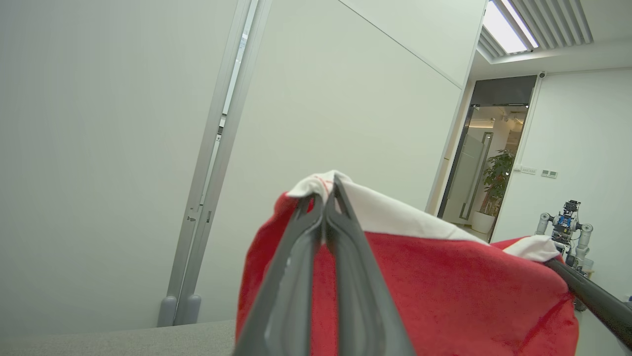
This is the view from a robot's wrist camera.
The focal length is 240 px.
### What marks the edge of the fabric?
A white border

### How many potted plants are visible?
There is one potted plant.

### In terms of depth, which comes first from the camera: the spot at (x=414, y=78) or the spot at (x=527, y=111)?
the spot at (x=414, y=78)

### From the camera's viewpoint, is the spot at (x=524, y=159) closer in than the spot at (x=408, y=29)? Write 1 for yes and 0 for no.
0

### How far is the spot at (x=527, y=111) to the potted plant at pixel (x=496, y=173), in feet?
approx. 3.2 feet

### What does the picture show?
A gripper holds up a red and white cloth in a room with pale walls, with a doorway, a plant and a robot in the background.

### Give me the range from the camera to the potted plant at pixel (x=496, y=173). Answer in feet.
approx. 11.9 feet

